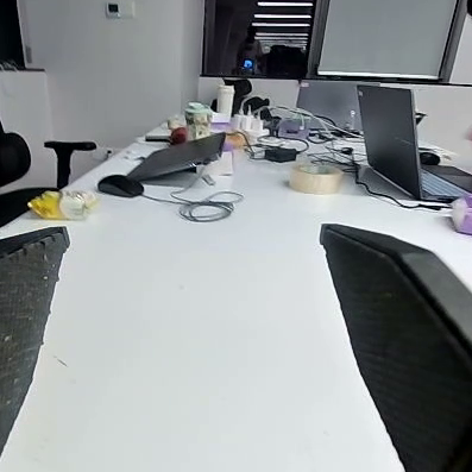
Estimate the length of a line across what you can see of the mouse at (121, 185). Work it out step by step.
Actual span ~ 9.1 cm
Edges: (99, 182), (142, 189)
Apparent span = sqrt((142 - 99)**2 + (189 - 182)**2) = 44 px
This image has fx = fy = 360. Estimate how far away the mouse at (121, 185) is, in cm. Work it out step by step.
Distance from the camera = focal length * actual span / apparent span = 360 * 9.1 / 44 = 74.5 cm
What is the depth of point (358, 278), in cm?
7.9
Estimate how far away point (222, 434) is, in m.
0.260
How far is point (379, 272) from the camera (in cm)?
7.1
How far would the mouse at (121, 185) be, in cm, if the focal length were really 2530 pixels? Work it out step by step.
Distance from the camera = focal length * actual span / apparent span = 2530 * 9.1 / 44 = 523.2 cm
